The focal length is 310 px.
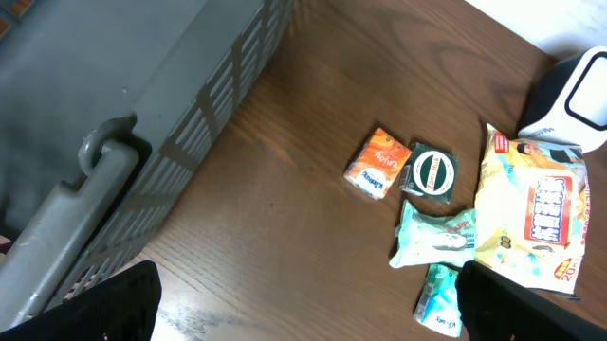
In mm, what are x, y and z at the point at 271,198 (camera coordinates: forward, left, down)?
(376, 41, 33)

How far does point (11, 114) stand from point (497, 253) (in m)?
0.558

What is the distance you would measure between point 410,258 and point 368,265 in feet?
0.170

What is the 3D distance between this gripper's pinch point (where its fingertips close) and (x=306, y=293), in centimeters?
29.5

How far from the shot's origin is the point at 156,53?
0.345 metres

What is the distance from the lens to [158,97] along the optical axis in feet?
0.342

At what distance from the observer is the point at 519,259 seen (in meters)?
0.363

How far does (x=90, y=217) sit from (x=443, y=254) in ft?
1.208

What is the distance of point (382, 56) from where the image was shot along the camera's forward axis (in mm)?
424

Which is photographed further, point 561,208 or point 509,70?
point 509,70

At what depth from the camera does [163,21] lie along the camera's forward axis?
34.9cm

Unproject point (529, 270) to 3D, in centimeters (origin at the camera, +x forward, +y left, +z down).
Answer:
(36.0, -26.5, 11.8)

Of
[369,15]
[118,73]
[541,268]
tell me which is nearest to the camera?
[118,73]

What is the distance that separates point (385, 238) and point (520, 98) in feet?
0.977

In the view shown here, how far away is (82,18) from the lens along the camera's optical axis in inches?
13.16

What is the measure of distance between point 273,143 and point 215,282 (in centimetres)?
17.8

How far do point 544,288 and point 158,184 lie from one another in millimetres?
444

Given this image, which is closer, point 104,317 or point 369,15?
point 104,317

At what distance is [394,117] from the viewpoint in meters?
0.415

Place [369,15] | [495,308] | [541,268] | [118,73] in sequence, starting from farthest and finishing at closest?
[369,15]
[541,268]
[118,73]
[495,308]

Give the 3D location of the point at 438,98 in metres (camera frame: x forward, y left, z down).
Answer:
(0.430, -0.186, -0.101)

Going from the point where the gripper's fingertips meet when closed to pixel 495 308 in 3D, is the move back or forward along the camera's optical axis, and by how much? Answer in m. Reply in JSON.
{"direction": "back", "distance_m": 0.023}

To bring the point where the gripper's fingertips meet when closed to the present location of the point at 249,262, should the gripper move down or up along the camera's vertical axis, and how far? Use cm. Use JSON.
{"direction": "down", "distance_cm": 7.4}

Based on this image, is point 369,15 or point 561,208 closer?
point 561,208

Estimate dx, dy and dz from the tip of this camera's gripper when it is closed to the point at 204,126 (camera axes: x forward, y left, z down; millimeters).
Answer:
(128, 73, -66)

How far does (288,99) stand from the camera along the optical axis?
395 millimetres

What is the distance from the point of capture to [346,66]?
0.414 meters
